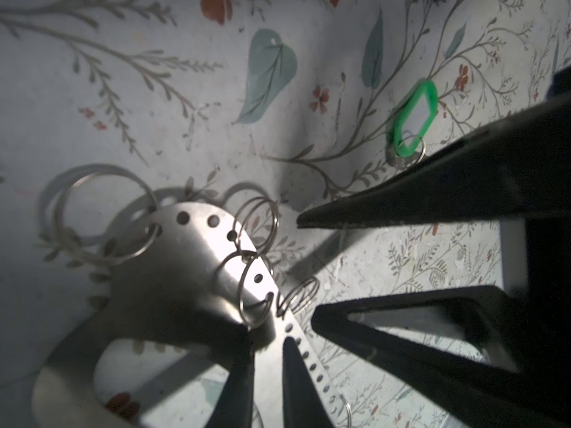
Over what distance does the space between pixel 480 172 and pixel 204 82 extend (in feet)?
0.25

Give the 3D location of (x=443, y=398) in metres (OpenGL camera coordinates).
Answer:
(0.043, -0.047, -0.069)

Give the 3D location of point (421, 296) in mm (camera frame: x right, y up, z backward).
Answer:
(56, -32, -105)

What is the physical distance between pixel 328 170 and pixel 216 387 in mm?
99

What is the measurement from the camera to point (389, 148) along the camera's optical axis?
135 millimetres

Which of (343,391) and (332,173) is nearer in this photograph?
(332,173)

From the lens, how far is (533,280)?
9.0 centimetres

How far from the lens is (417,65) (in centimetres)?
13.7

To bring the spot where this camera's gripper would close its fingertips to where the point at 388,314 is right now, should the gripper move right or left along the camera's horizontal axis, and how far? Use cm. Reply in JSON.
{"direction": "right", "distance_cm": 4.9}

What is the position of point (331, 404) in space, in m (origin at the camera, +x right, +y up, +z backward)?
(0.026, -0.104, -0.142)

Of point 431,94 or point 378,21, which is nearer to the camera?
point 378,21

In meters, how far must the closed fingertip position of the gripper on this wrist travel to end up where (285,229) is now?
0.05

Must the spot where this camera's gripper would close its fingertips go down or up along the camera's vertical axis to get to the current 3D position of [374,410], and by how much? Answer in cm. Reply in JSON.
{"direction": "down", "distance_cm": 8.2}

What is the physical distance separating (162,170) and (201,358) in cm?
6.8

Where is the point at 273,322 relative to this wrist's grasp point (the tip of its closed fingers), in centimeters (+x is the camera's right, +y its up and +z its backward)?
(0.3, 0.7, -1.0)

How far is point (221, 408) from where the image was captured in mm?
61

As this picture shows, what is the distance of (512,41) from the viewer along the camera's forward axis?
200mm

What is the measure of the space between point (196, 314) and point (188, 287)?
1.1 centimetres

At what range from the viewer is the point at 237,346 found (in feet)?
0.32

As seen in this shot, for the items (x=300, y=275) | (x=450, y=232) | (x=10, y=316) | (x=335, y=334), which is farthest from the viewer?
(x=450, y=232)

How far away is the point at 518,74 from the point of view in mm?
219

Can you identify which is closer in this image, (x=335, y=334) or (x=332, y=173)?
(x=335, y=334)

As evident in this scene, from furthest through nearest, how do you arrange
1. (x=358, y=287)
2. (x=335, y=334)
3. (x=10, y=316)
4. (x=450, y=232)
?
1. (x=450, y=232)
2. (x=358, y=287)
3. (x=335, y=334)
4. (x=10, y=316)

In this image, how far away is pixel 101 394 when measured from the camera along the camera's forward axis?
72mm

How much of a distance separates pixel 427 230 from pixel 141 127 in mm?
181

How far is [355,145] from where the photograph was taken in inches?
4.71
